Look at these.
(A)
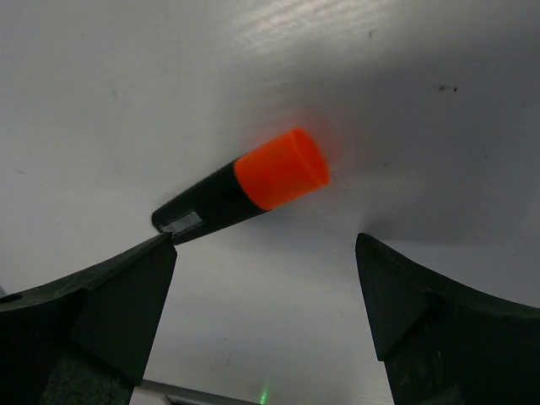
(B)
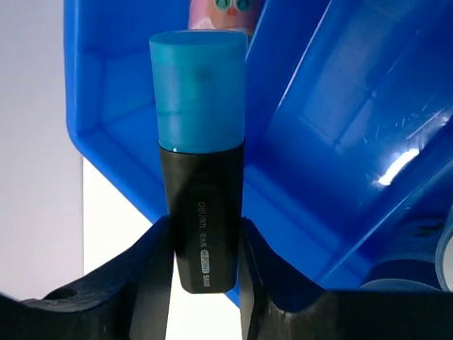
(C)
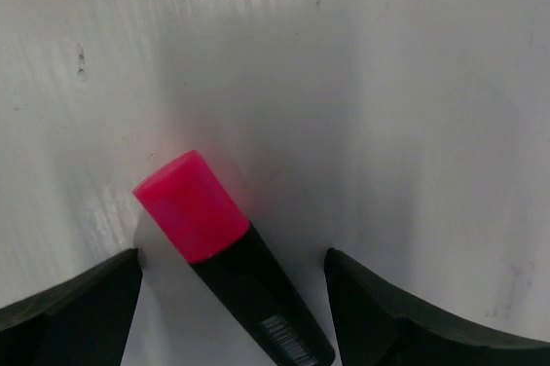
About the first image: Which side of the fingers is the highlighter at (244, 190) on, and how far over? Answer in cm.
left: 0.8 cm
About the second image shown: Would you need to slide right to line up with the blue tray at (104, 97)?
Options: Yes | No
No
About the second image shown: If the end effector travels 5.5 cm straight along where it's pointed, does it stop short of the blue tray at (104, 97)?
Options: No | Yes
Yes
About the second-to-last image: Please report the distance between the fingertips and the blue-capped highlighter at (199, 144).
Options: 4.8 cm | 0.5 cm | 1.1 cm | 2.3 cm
4.8 cm
